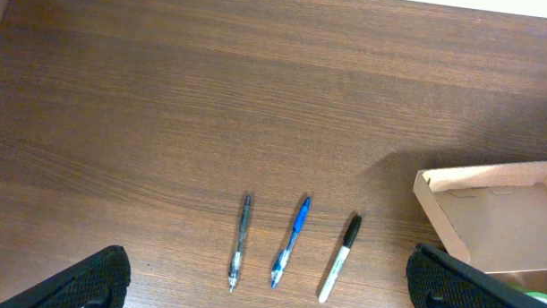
- Report the depth value at pixel column 141, row 223.
- 44.8 cm
- What's the range from the camera to pixel column 193, row 132?
- 47.5 cm
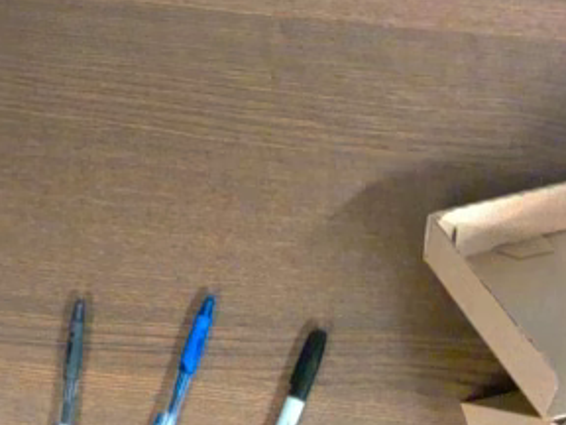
- Report the depth value at pixel column 274, row 424.
- 44.6 cm
- What's the range from the camera to pixel column 56, row 412?
- 41.8 cm
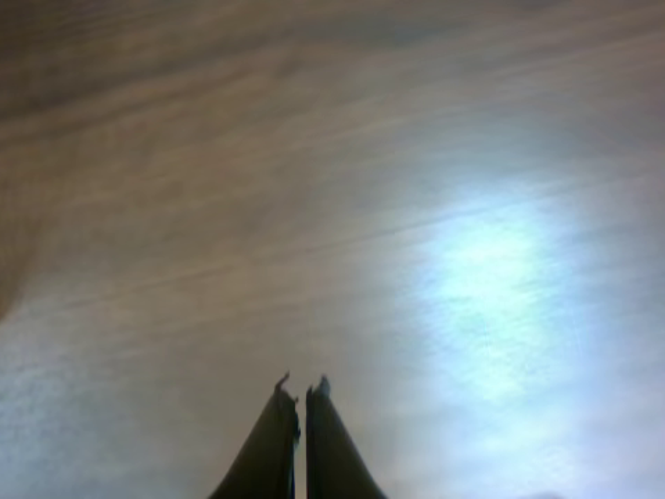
- Report the depth value at pixel column 561, row 290.
- 23.4 cm
- What's the range from the camera to pixel column 568, row 29?
- 17.9 cm
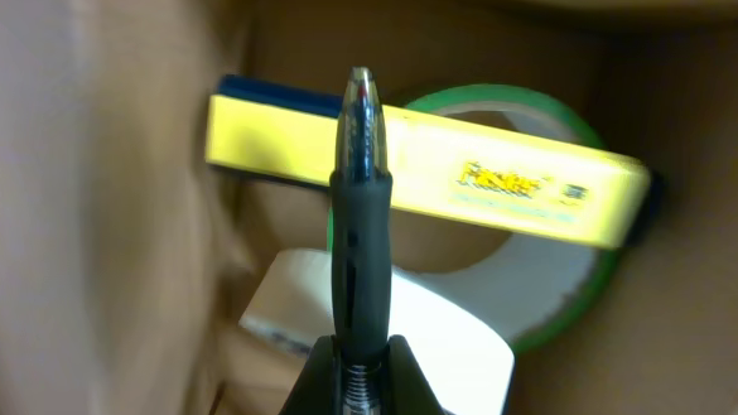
- Report the depth value at pixel column 514, row 126.
- 11.2 cm
- What's the range from the camera to pixel column 300, row 379?
- 7.1 cm
